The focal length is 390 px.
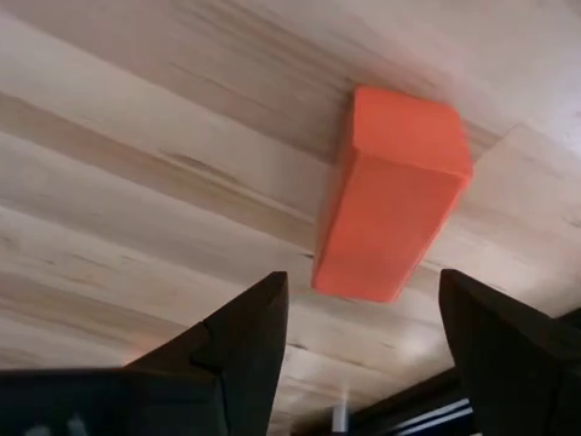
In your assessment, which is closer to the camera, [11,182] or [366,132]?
[366,132]

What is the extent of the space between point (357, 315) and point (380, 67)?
0.444 feet

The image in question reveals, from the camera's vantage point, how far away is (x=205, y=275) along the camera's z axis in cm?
19.1

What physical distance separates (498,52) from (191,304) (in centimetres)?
18.2

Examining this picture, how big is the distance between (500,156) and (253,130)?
78mm

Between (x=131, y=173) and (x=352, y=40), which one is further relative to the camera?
(x=131, y=173)

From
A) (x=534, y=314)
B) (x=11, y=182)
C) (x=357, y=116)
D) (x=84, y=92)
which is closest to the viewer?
(x=534, y=314)

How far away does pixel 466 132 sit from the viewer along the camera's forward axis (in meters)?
0.112

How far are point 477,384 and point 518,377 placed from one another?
17 mm

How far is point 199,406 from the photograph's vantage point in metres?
0.053

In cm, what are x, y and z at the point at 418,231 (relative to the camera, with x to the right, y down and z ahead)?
(3.4, 0.4, 10.2)

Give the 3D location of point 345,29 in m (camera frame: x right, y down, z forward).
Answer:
(0.014, -0.047, 0.096)

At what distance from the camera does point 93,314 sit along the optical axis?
238mm

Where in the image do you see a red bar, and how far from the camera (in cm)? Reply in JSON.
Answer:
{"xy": [391, 194], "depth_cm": 9.4}

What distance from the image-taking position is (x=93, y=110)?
0.419 feet

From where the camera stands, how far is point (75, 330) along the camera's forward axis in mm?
258

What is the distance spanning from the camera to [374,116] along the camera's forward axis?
9.6 centimetres

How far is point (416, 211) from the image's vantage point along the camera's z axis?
9.7 centimetres
